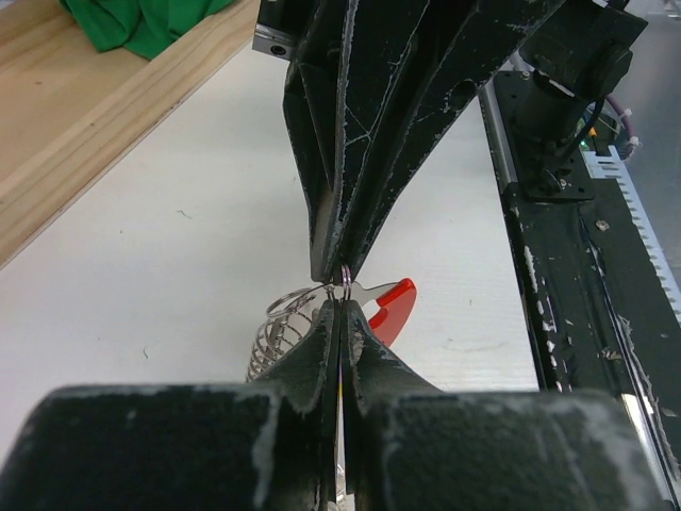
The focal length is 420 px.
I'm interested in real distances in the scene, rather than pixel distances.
Please determine how far apart point column 276, row 153 and point column 19, row 329 are. Roughly is fine.

roughly 273 mm

the depth at point column 603, row 59? Roughly is fine.

roughly 335 mm

Depth reading at point column 276, row 153? Roughly is fine.

roughly 436 mm

How much farther off is point column 178, row 202 than point column 123, row 346? Roughly is fine.

roughly 75 mm

Compared with point column 19, row 329, is point column 201, row 203 closer to the camera?

no

Camera-to-point column 494, row 307 range? Roughly is fine.

roughly 349 mm

